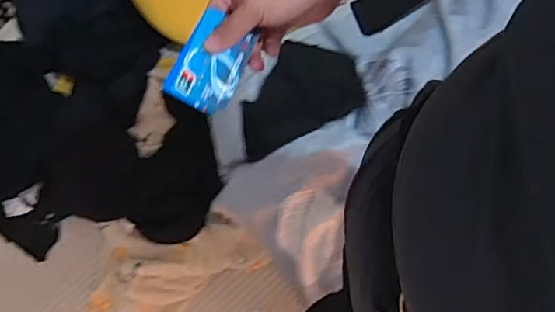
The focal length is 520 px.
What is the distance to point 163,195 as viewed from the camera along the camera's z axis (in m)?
1.431

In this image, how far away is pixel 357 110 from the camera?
4.106ft

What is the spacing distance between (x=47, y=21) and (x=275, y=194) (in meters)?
0.842

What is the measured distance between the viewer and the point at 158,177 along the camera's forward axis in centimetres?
143.5

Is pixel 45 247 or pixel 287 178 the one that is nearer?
pixel 287 178

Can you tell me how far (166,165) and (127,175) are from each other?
11.0 cm

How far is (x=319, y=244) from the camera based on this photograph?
121.0 centimetres

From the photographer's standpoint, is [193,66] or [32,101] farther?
[32,101]

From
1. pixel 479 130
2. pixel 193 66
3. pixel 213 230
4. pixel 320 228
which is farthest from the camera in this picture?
pixel 213 230

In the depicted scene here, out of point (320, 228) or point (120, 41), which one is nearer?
point (320, 228)

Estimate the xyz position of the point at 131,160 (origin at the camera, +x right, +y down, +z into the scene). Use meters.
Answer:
(-0.410, 0.012, 1.434)

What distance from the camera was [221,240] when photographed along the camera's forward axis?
1408 mm

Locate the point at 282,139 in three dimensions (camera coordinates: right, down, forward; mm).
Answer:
(11, -41, 1241)

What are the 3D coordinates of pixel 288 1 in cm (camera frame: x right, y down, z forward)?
(0.9, -12.9, 42.3)

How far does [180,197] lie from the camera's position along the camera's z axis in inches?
56.46

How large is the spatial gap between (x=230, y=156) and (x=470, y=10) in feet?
2.274

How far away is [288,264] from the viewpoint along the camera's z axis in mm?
1424

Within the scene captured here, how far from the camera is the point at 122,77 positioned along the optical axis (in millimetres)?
1439

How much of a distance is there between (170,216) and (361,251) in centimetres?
107.0

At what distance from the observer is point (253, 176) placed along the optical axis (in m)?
1.252

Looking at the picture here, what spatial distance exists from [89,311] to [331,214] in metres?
0.722

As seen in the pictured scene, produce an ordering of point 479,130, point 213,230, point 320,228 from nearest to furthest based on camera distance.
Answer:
point 479,130, point 320,228, point 213,230

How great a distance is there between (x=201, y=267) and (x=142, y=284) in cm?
16.2
